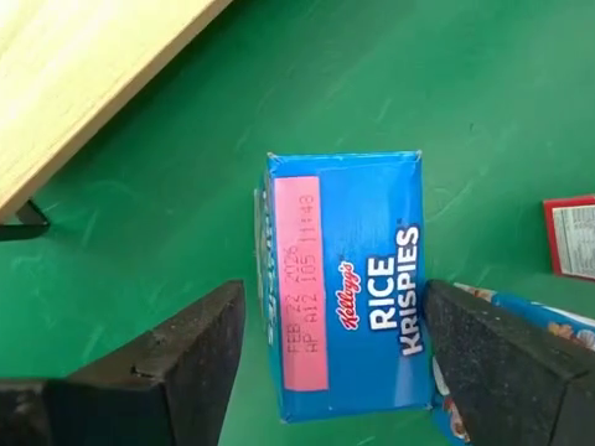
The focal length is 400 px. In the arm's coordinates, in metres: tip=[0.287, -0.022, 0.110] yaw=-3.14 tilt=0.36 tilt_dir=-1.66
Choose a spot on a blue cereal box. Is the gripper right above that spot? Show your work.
Blue cereal box: pixel (346, 285)
Going straight down, the gripper lands at: (336, 297)
Error right in the image ≈ 0.002 m
Error up in the image ≈ 0.004 m
Image right, in the arm's axes = (cos(yaw), sin(yaw)) = (cos(-3.14), sin(-3.14)) = (-1.000, -0.002)
Image up, in the arm's axes = (-sin(yaw), cos(yaw)) = (0.002, -1.000)
Move = error right × image right + error up × image up = 0.002 × (-1.000, -0.002) + 0.004 × (0.002, -1.000) = (-0.002, -0.004) m
Target = tip + move = (0.287, -0.022) + (-0.002, -0.004) = (0.285, -0.026) m
Distance to move = √((-0.002)² + (-0.004)²) = 0.004 m
Lined up (within 0.02 m)? 0.004 < 0.02, so yes
